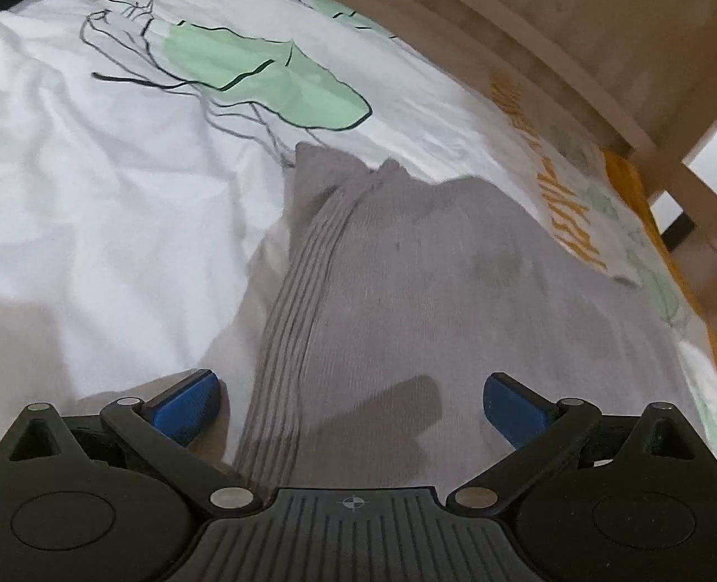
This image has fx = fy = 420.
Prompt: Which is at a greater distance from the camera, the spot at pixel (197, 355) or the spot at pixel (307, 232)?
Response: the spot at pixel (307, 232)

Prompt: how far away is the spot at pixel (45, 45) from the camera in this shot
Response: about 184 mm

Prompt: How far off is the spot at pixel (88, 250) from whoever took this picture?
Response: about 131 mm

